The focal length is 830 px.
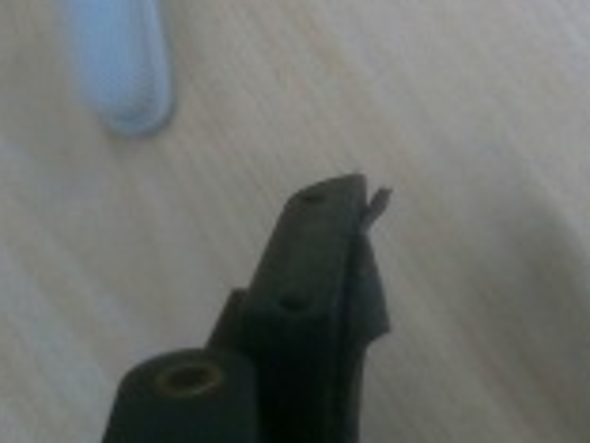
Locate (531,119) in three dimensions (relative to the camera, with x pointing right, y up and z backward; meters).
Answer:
(0.038, 0.016, -0.127)

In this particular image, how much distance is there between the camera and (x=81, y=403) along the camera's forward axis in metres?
0.142

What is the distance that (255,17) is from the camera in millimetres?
136

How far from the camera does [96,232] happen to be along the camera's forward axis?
0.463ft

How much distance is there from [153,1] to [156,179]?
29 millimetres

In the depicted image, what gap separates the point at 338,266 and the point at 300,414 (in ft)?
0.048

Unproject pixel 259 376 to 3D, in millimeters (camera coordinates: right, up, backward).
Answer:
(-3, -13, -73)

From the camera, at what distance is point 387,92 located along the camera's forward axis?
0.432 feet

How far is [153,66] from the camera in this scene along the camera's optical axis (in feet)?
0.447

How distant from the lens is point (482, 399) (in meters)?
0.129

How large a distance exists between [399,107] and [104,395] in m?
0.067

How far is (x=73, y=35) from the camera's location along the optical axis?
0.142 meters

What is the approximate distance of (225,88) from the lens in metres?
0.137

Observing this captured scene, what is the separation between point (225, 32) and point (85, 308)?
0.051 m

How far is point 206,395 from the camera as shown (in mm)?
68

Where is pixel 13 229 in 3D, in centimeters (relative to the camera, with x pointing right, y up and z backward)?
(-4.6, -0.1, -14.4)

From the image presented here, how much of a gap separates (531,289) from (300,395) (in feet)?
0.215

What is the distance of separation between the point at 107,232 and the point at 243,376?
0.076 m
